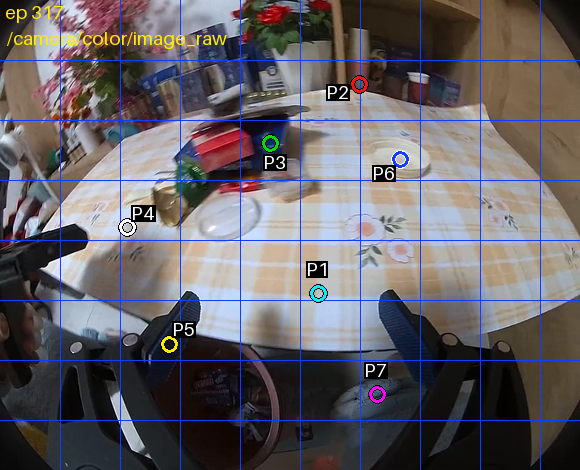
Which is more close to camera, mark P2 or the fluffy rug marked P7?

the fluffy rug marked P7

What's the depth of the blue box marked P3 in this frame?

~10 inches

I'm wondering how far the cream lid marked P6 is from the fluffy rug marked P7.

~14 inches

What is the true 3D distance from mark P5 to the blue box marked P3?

~9 inches

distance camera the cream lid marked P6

~11 inches

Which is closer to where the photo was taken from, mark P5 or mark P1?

mark P5

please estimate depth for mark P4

~10 inches

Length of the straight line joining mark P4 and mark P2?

~25 inches

